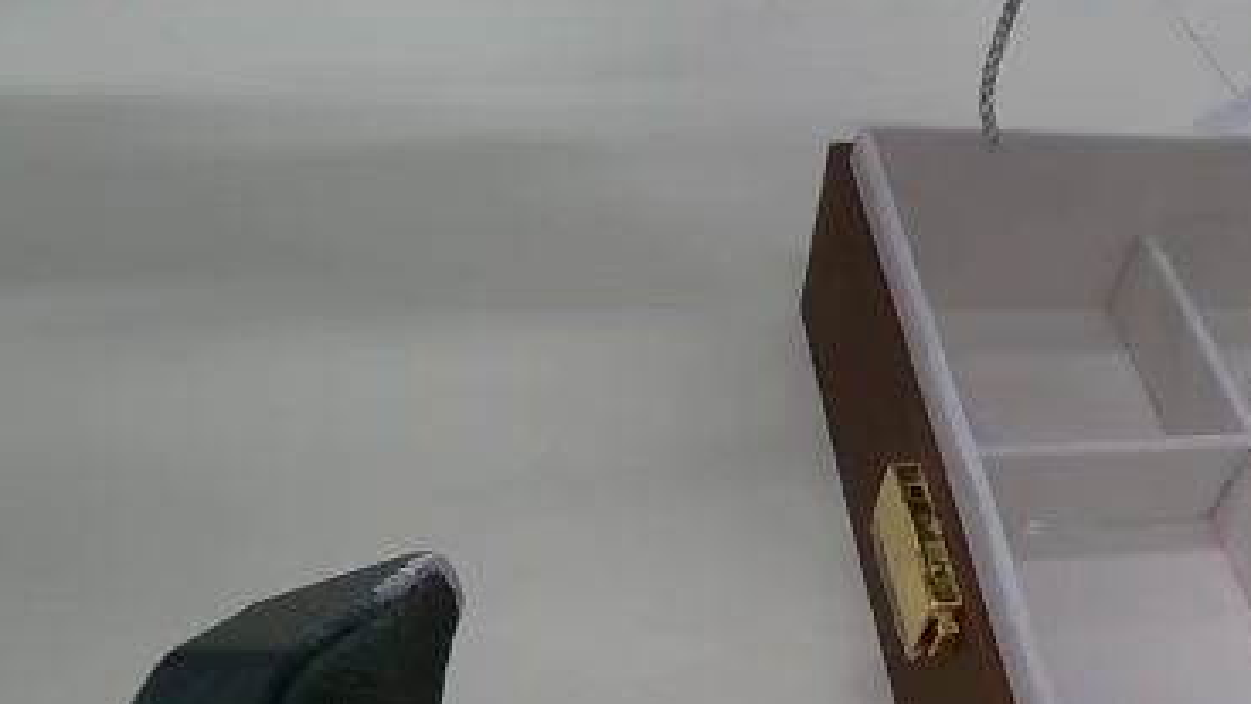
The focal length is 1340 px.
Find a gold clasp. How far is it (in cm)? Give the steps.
Pixel: (905, 525)
Opposite edges: (893, 468), (937, 650)
Span in the image = sqrt((937 - 893)^2 + (650 - 468)^2) = 187 px
True span: about 3.5 cm
Distance from the camera = focal length * true span / span in the image = 1340 * 3.5 / 187 = 25.1 cm
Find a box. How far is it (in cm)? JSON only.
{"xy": [1171, 668], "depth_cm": 27.3}
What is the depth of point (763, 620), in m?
0.275
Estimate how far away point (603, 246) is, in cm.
34.2
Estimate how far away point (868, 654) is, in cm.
27.3
